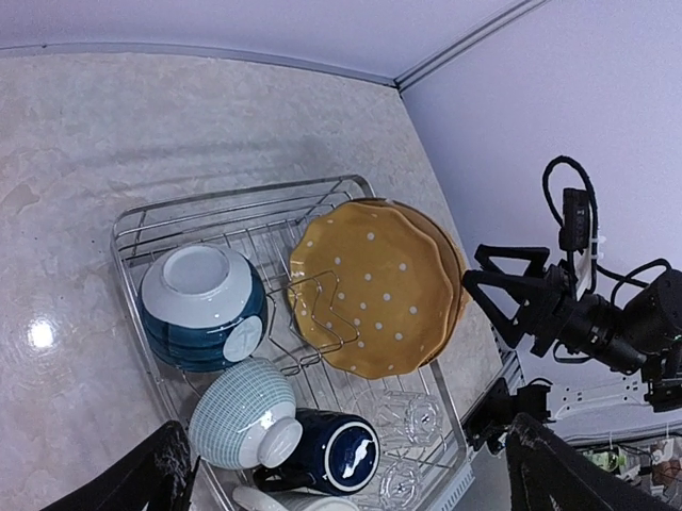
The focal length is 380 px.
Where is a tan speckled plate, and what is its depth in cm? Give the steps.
Position in the image: (391, 293)
Edge pixels: (308, 229), (433, 353)
Span in pixels = √((433 − 308)² + (353 − 229)²) = 176 px
Actual span ≈ 19.2 cm
Depth = focal length × actual span ÷ span in pixels = 380 × 19.2 ÷ 176 = 41.5 cm
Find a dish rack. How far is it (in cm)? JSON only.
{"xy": [261, 223], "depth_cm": 47.0}
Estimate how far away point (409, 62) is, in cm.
80.5
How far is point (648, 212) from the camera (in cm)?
58.2
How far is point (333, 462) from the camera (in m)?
0.305
